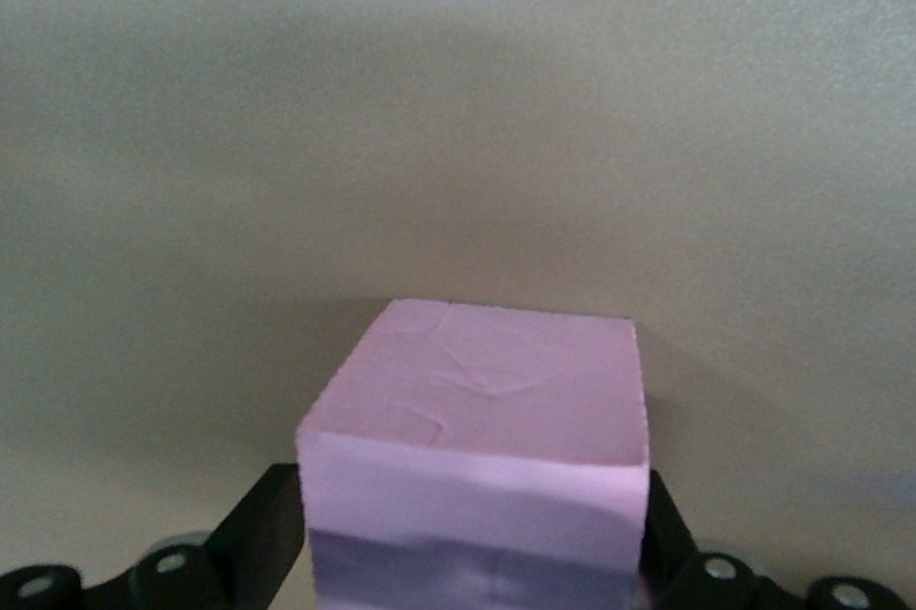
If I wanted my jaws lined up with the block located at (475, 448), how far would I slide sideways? Right by 0.2 inches.
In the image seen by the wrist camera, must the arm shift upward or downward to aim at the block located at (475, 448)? Up.
